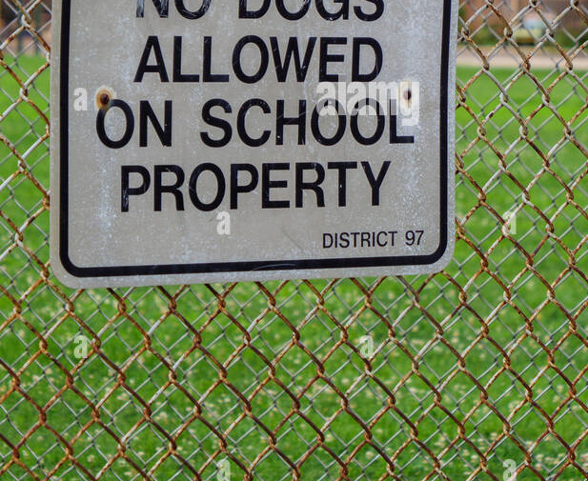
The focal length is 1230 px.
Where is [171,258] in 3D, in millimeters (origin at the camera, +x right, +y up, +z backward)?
(-212, -30, -2154)

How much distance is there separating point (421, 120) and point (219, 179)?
0.40 metres

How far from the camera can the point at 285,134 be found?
7.25 ft

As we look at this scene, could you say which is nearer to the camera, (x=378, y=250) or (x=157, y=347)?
(x=378, y=250)

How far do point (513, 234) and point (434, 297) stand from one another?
175 inches

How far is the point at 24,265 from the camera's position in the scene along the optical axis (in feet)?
24.8

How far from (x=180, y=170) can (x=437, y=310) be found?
5.00 metres

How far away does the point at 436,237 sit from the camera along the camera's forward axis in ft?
7.51

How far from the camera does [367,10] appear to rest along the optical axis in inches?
88.0

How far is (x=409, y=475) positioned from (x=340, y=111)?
9.29ft

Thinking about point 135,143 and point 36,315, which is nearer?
point 135,143

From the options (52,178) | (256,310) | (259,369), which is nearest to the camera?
(52,178)

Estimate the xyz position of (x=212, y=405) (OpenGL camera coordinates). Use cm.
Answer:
(-35, -70, -538)

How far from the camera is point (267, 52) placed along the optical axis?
86.1 inches

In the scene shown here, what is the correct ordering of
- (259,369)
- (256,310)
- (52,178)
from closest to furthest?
(52,178) → (259,369) → (256,310)

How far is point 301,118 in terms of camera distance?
222 centimetres

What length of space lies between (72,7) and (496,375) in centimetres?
143

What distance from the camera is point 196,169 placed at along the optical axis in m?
2.17

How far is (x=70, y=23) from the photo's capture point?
2063 mm

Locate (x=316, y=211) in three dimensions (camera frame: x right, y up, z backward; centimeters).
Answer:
(4, 5, -223)

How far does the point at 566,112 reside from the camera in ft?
46.7

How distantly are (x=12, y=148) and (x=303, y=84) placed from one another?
66cm

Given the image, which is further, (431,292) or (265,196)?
(431,292)
